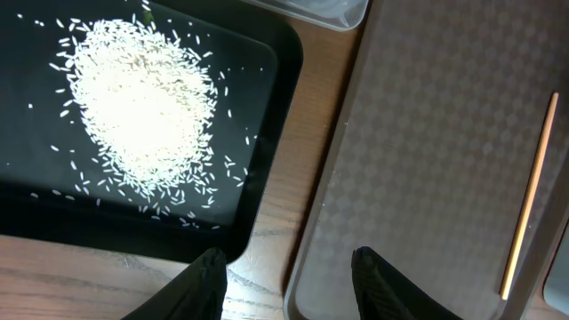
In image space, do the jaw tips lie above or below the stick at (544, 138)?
Below.
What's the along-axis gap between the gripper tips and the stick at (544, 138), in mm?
224 millimetres.
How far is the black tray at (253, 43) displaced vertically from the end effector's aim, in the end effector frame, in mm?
Up: 55 millimetres.
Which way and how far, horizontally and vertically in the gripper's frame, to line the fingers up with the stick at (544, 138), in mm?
Right: 284 millimetres, down: 44 millimetres.
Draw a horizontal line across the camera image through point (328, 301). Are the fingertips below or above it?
Above.
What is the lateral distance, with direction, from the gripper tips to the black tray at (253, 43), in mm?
Left: 26 millimetres.
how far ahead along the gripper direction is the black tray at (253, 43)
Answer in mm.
177 millimetres.
